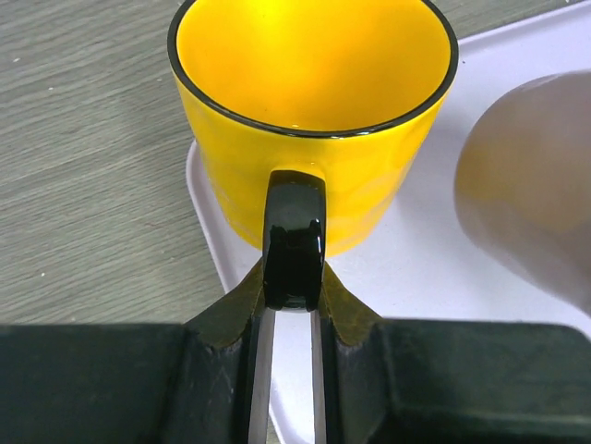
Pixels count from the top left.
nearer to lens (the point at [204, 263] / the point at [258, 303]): The point at [258, 303]
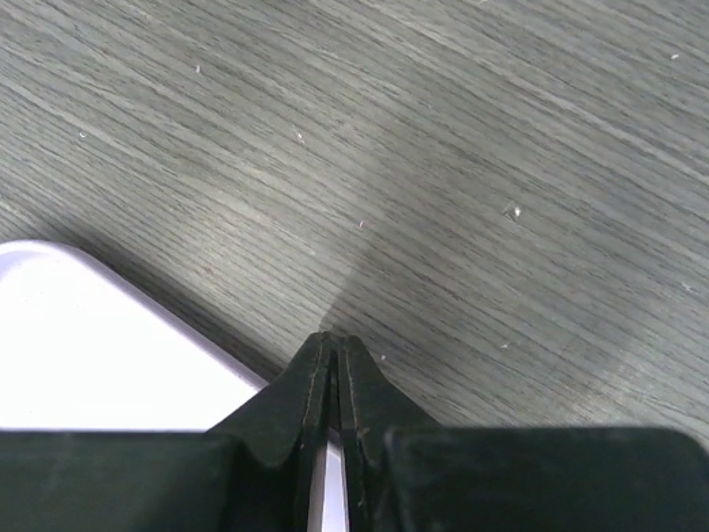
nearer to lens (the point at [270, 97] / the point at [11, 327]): The point at [270, 97]
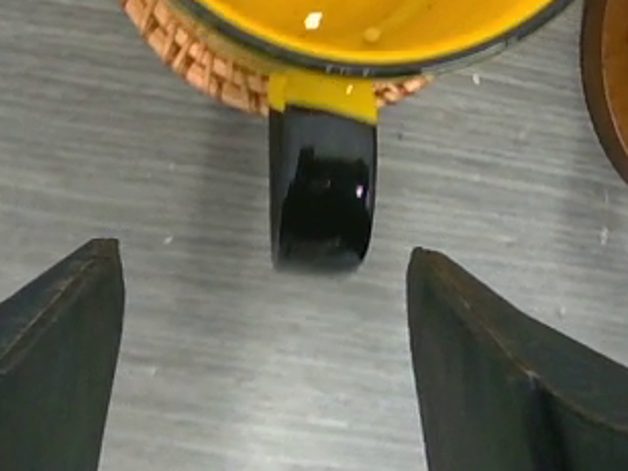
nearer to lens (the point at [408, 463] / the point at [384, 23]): The point at [384, 23]
